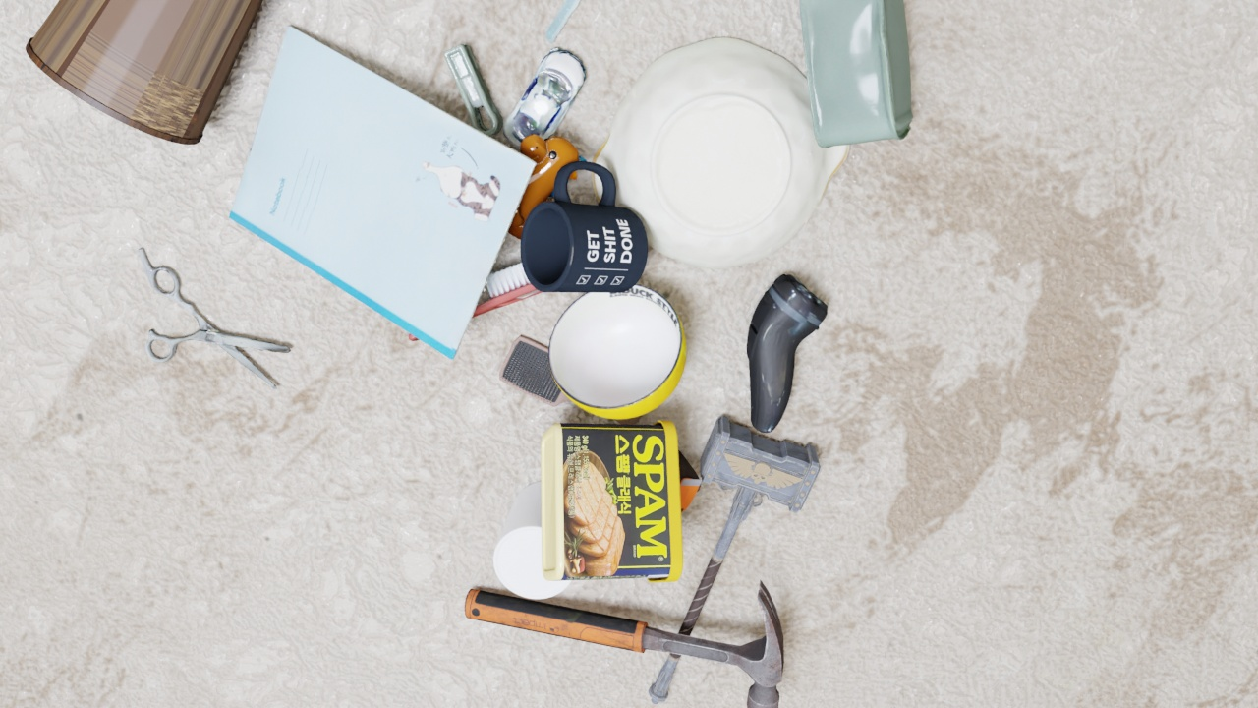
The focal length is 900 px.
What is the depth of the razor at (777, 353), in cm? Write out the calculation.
Opposite edges: (810, 291), (752, 425)
Physical size across the view ≈ 12.8 cm
Size in the image = √((810 − 752)² + (425 − 291)²) = 146 px
Depth = focal length × physical size ÷ size in the image = 900 × 12.8 ÷ 146 = 78.9 cm
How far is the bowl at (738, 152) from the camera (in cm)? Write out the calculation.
Opposite edges: (656, 59), (787, 242)
Physical size across the view ≈ 18.2 cm
Size in the image = √((787 − 656)² + (242 − 59)²) = 225 px
Depth = focal length × physical size ÷ size in the image = 900 × 18.2 ÷ 225 = 72.8 cm
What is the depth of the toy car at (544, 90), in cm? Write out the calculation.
Opposite edges: (573, 54), (518, 144)
Physical size across the view ≈ 8.7 cm
Size in the image = √((573 − 518)² + (144 − 54)²) = 105 px
Depth = focal length × physical size ÷ size in the image = 900 × 8.7 ÷ 105 = 74.6 cm
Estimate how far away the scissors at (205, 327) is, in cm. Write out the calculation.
Opposite edges: (138, 250), (289, 352)
Physical size across the view ≈ 16.8 cm
Size in the image = √((289 − 138)² + (352 − 250)²) = 182 px
Depth = focal length × physical size ÷ size in the image = 900 × 16.8 ÷ 182 = 83.1 cm
